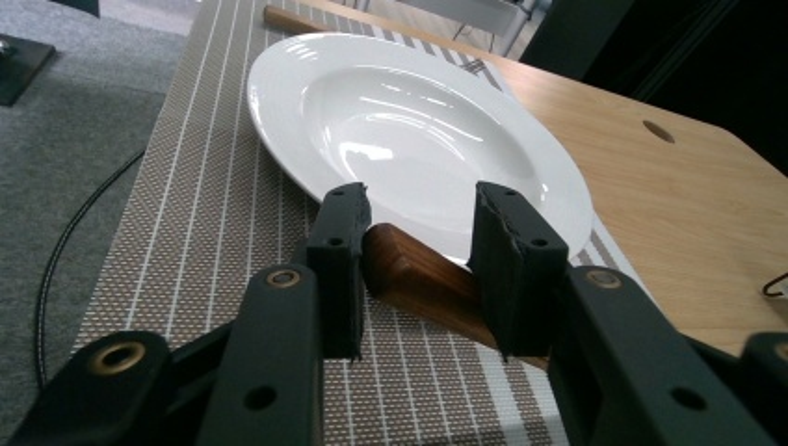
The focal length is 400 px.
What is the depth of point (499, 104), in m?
0.303
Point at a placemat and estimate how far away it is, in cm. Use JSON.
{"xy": [220, 214], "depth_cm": 18.4}
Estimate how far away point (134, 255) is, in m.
0.156
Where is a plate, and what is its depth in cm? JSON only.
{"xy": [372, 116], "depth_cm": 27.6}
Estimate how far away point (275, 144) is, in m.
0.176
